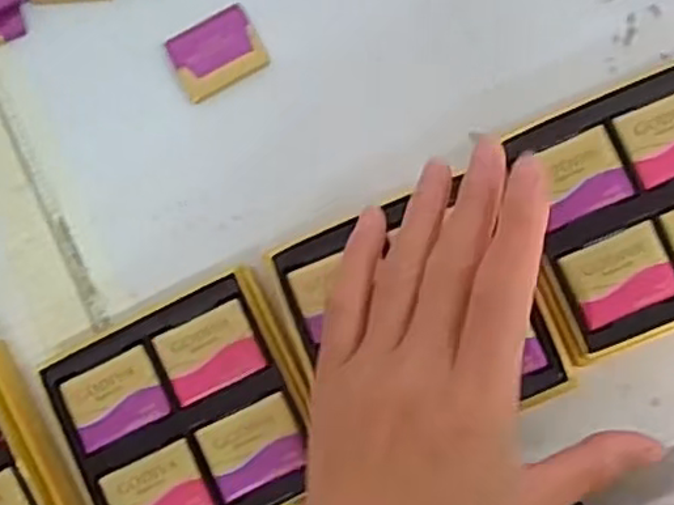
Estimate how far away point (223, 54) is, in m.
0.366
